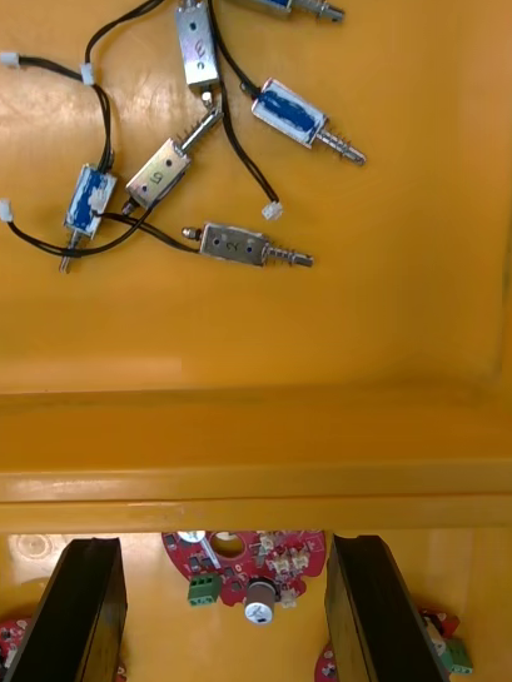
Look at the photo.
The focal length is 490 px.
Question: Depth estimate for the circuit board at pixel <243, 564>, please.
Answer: The circuit board at pixel <243, 564> sits about 11.0 inches away.

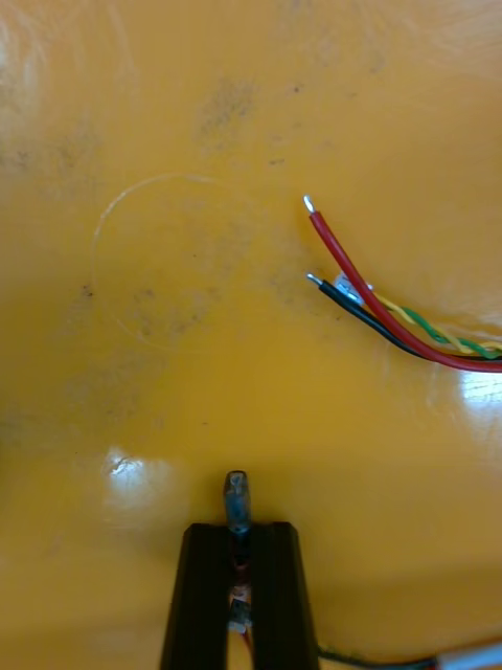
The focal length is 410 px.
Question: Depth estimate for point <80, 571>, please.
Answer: Point <80, 571> sits about 3.9 inches away.

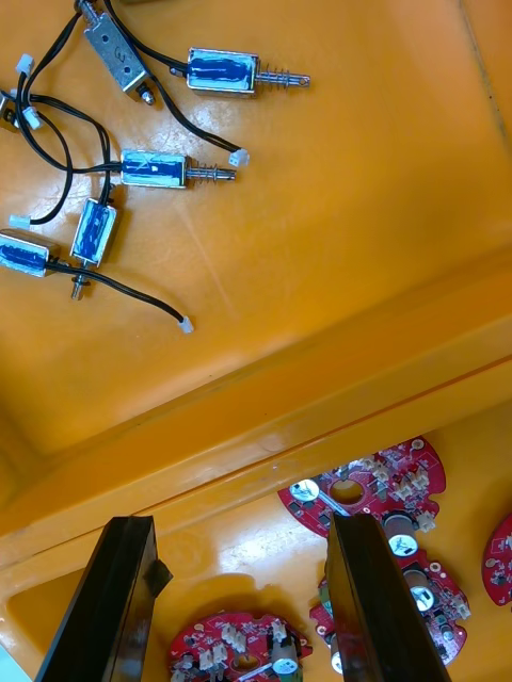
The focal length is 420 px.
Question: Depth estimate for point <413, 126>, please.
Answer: Point <413, 126> sits about 7.6 inches away.

